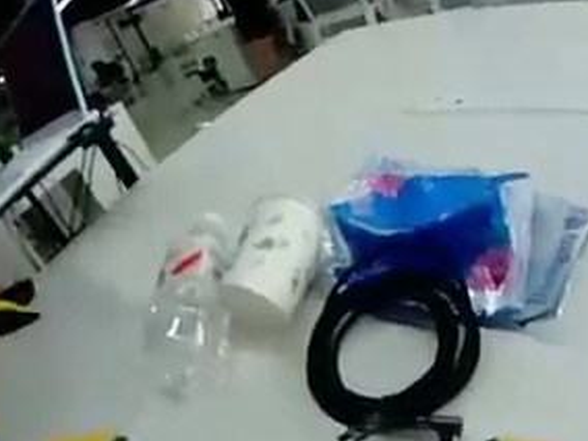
(1) If a robot that mixes up left and right were told to grab the one on the right in this view, which of the white paper cup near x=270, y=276 or the monitor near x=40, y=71 would it grab?
Solution: the monitor
(2) Would the monitor get closer to the centre if the camera's view shifted left?
Solution: yes
(3) In top-left-origin pixel coordinates, is the y of the monitor minus the y of the white paper cup negative or positive?
Solution: negative
(4) Would the white paper cup need a longer hook than the monitor to pull it in to the camera?
Solution: no
